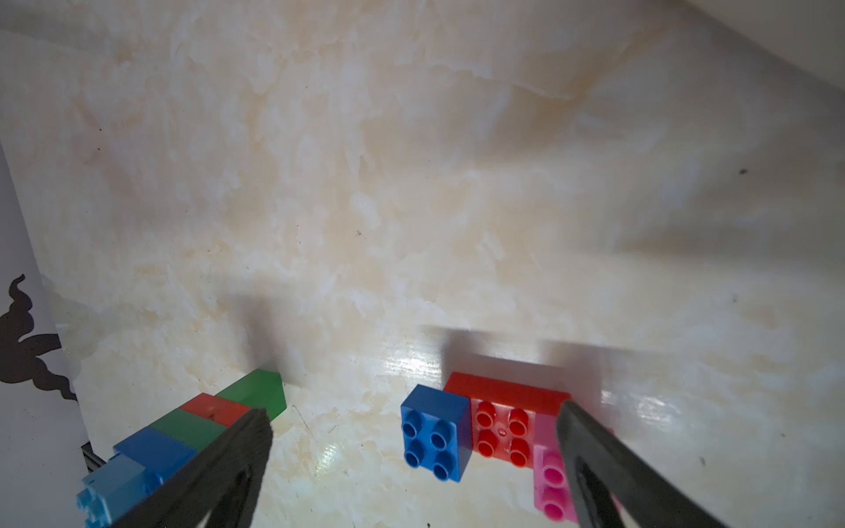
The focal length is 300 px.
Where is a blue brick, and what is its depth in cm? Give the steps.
Pixel: (435, 411)
Endpoints: (402, 433), (471, 433)
Span in the image = 471 - 402 = 69 px
True span ≈ 3.6 cm
Distance = focal length * true span / span in the image = 300 * 3.6 / 69 = 15.7 cm
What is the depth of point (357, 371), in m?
0.218
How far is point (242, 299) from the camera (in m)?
0.262
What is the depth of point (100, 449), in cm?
53.2
